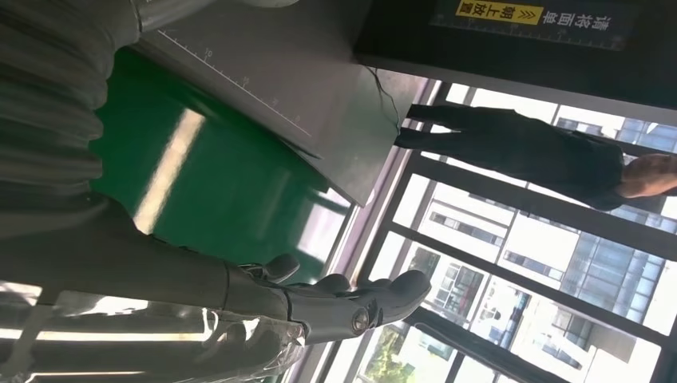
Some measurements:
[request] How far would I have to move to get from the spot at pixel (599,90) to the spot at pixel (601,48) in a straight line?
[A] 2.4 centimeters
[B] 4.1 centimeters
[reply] B
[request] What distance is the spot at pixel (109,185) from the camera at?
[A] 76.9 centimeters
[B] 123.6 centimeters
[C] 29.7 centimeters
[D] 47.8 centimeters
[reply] C
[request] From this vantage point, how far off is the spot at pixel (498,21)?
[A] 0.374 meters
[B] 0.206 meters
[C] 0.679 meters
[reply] A
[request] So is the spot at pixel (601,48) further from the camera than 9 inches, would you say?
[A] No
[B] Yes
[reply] B
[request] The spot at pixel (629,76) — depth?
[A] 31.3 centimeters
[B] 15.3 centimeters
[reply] A
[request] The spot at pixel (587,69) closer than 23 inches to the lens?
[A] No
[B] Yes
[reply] B
